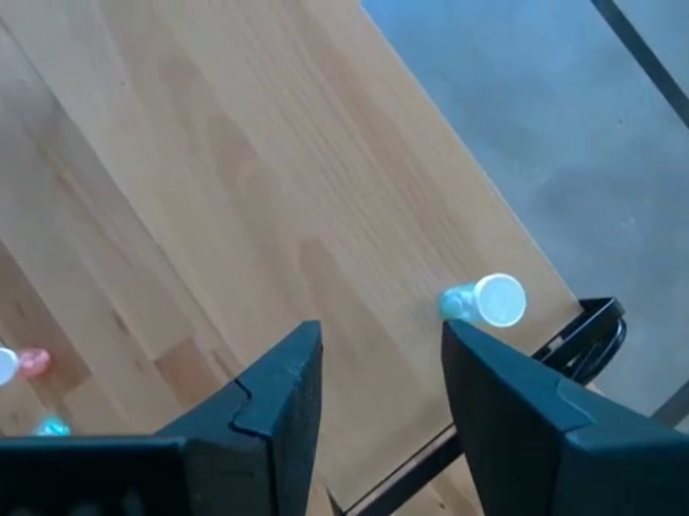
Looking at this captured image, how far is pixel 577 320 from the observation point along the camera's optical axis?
29.4 cm

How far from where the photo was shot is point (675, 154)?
1460 mm

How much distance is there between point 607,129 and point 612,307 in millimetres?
1401

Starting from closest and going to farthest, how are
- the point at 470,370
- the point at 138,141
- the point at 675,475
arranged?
the point at 675,475
the point at 470,370
the point at 138,141

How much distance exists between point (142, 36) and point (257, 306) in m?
0.181

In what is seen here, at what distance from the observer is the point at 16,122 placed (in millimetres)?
412

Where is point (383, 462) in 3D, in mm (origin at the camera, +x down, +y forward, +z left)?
(119, 270, -23)

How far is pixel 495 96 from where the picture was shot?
1394 mm

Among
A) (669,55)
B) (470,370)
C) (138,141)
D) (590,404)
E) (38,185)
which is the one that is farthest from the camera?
(669,55)

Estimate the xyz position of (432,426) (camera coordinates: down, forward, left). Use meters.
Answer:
(0.101, 0.278, -0.053)

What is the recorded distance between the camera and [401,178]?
29.7 centimetres

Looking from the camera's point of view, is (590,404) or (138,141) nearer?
(590,404)

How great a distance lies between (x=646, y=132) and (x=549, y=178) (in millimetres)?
389

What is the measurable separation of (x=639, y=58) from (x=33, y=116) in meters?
1.727

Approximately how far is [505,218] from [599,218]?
1.265 metres

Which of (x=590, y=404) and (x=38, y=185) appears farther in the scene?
(x=38, y=185)

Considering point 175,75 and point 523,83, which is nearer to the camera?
point 175,75

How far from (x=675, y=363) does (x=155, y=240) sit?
155.7 centimetres

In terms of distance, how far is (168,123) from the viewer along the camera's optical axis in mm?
281

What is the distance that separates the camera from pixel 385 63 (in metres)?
0.308

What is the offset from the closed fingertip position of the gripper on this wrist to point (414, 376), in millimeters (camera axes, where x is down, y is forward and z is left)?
(52, 171, -31)

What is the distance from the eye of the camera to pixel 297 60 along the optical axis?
299 millimetres

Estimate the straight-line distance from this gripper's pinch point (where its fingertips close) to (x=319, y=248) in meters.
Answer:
0.178

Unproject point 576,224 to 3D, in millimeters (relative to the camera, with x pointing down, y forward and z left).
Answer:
(-99, 1367, -683)

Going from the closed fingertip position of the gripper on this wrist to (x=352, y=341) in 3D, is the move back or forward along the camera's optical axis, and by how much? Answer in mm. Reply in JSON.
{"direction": "forward", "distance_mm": 169}

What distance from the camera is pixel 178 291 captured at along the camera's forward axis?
1.345 ft

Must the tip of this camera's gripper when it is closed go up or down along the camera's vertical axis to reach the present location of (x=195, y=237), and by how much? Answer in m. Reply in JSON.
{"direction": "up", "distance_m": 0.031}
